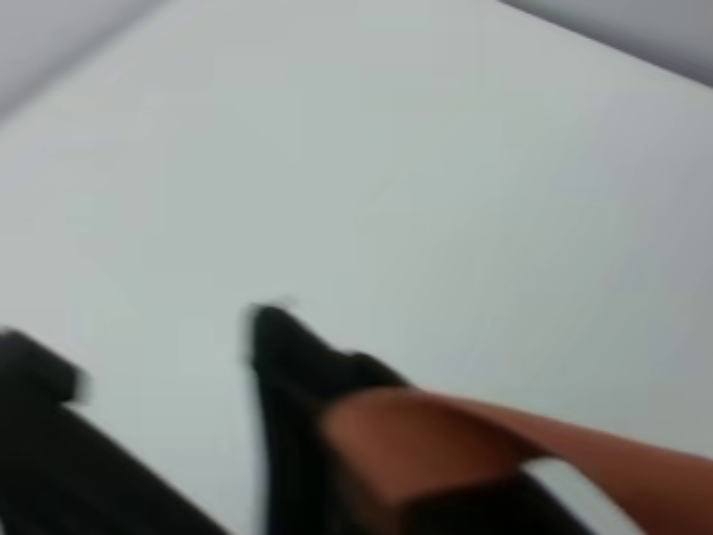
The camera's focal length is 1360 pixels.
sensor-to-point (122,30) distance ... 0.784 m.
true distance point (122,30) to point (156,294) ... 0.227 m.
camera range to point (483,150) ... 0.609 m.
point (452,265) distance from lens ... 0.566 m.
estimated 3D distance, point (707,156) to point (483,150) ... 0.100 m.
